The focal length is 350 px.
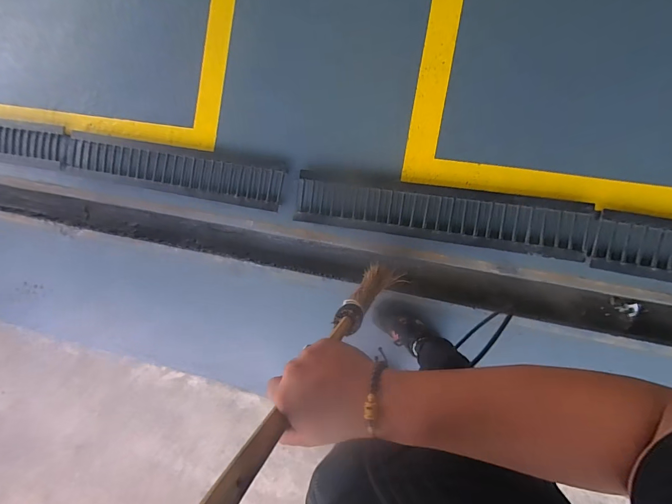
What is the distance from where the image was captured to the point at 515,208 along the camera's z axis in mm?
1132

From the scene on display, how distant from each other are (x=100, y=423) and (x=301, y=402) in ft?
5.572

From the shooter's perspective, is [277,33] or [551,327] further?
[277,33]

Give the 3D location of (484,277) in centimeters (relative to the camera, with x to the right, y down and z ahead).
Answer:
(52.4, 8.9, 122.5)

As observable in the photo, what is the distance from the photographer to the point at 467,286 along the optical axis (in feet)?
4.131

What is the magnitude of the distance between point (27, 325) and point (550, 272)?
2.135 m

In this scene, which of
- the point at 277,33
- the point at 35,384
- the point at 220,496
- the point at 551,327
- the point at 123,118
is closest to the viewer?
the point at 220,496

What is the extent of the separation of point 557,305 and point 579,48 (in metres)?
0.959

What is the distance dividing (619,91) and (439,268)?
0.974 meters

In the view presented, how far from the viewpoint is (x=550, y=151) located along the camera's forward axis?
5.116 ft

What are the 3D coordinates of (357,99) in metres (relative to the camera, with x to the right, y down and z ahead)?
(0.079, -0.557, 1.264)

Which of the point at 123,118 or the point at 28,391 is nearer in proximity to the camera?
the point at 123,118

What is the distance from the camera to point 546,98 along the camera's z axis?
1.443 m

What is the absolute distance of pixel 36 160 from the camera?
1.523 m

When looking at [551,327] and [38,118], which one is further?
[38,118]

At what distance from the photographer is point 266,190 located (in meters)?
1.312

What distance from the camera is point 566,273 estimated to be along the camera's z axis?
3.686ft

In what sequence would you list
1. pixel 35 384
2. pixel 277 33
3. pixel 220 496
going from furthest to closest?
pixel 35 384 > pixel 277 33 > pixel 220 496

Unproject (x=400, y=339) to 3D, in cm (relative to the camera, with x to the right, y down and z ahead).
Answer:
(21.6, 29.5, 116.2)

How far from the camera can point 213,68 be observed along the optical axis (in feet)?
4.516

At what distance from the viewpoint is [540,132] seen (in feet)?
5.018

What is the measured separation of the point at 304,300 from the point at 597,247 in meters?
0.995

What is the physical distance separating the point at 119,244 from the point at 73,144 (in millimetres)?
462
